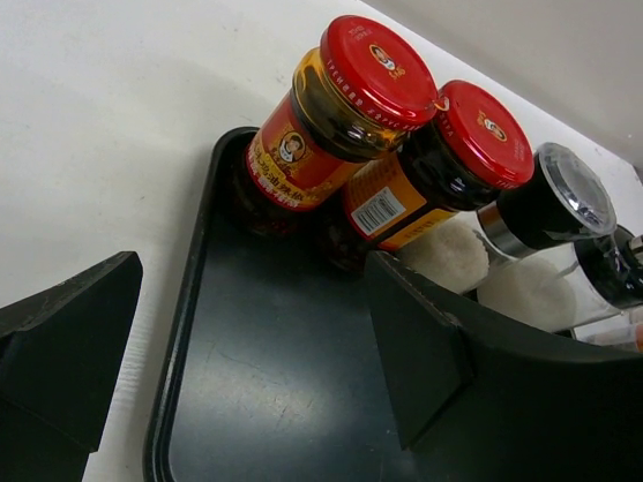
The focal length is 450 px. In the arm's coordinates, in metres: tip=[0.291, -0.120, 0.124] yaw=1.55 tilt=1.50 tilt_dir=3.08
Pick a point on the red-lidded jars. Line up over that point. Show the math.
Red-lidded jars: at (349, 103)
Going straight down, the gripper lands at: (148, 352)
Gap right in the image ~ 0.038 m
Gap up in the image ~ 0.082 m
Image right, in the arm's axes = (cos(yaw), sin(yaw)) = (cos(1.55), sin(1.55)) = (0.021, 1.000)
Image up, in the arm's axes = (-sin(yaw), cos(yaw)) = (-1.000, 0.021)
Move = gap right * image right + gap up * image up = 0.038 * (0.021, 1.000) + 0.082 * (-1.000, 0.021) = (-0.081, 0.040) m
Goal = tip + move = (0.291, -0.120) + (-0.081, 0.040) = (0.210, -0.080) m
Length of the move = sqrt((-0.081)**2 + 0.040**2) = 0.090 m
Already lined up (within 0.02 m)? 0.090 >= 0.02, so no
